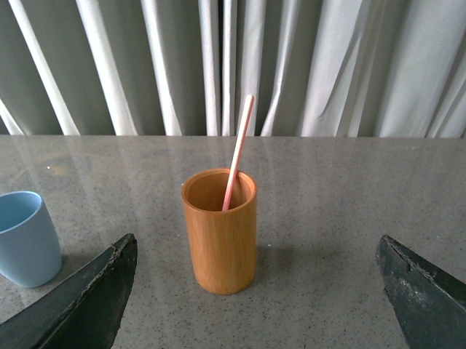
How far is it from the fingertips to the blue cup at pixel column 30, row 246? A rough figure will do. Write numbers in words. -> thirty-three centimetres
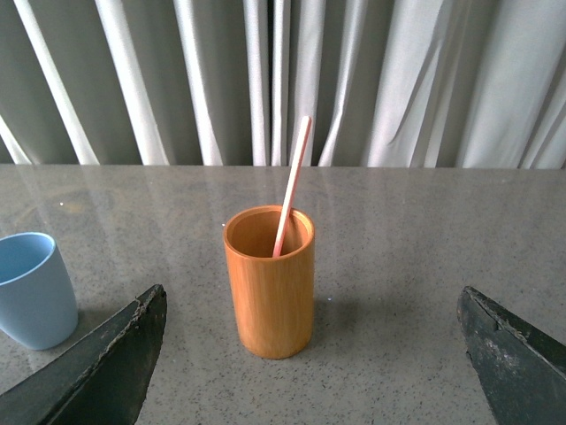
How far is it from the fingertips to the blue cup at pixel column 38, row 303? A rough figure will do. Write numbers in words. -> thirty-three centimetres
